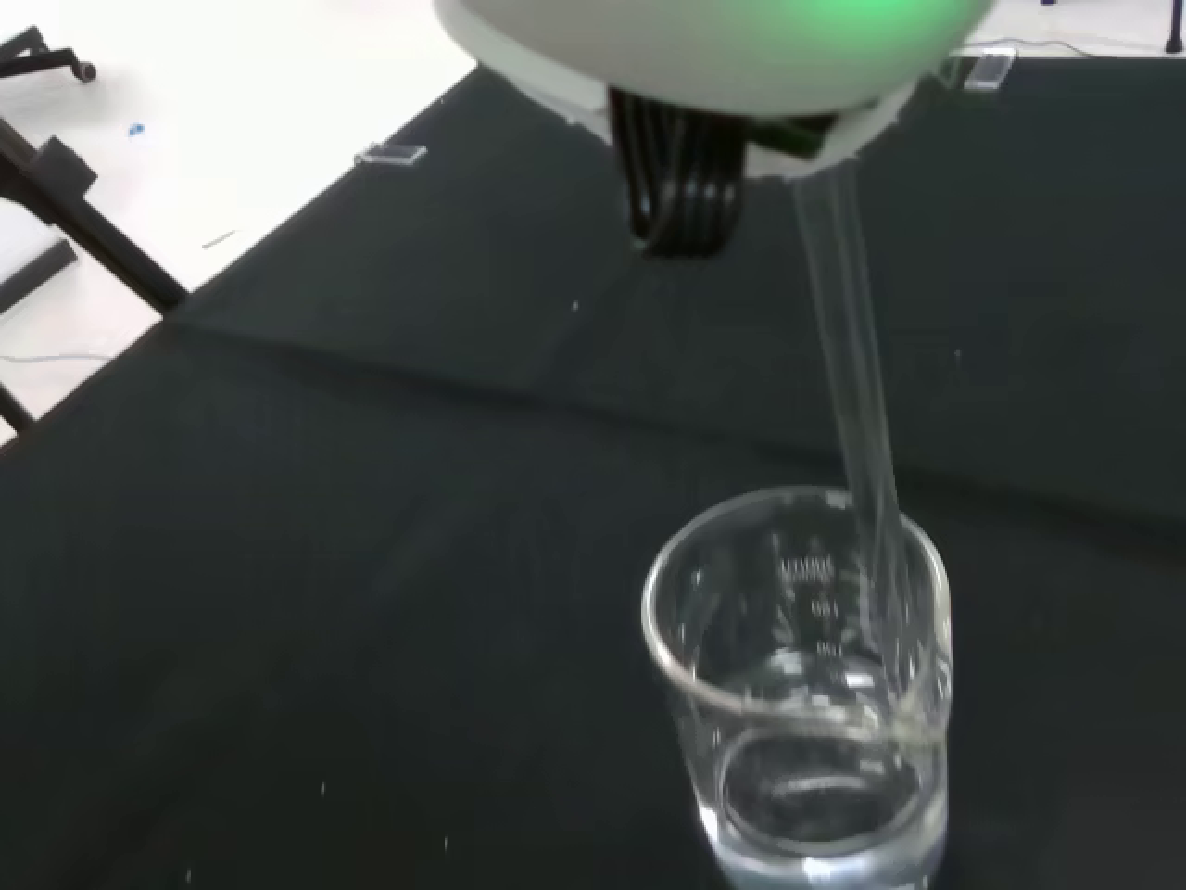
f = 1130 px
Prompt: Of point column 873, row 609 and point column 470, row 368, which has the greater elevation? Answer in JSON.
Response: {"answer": "point column 873, row 609"}

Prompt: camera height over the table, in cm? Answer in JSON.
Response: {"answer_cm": 29.3}

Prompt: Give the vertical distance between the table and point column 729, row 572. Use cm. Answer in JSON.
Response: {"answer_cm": 8.1}

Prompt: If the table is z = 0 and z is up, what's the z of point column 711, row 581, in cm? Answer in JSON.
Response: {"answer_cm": 8.2}

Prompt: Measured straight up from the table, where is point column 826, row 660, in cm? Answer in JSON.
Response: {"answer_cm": 4.3}

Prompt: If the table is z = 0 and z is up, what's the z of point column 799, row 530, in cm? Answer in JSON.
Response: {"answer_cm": 8.8}

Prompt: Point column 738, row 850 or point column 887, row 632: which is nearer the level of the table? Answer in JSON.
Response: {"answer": "point column 738, row 850"}

